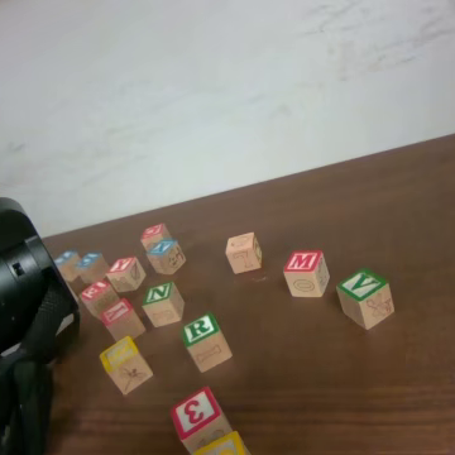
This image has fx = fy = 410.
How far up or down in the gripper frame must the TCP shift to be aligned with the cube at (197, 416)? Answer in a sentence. In the end effector frame, the vertical misalignment between the approach axis and the cube at (197, 416) is 6.1 in down.
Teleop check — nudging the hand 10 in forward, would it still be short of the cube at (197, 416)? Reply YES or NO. NO.
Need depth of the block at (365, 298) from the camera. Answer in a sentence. The block at (365, 298) appears at a camera distance of 12.1 in.
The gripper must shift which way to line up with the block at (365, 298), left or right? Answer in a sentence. To center on the block at (365, 298), the arm must translate right.
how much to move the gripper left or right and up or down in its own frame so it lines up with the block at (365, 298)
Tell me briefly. You'd move 3.7 in right and 4.2 in down.
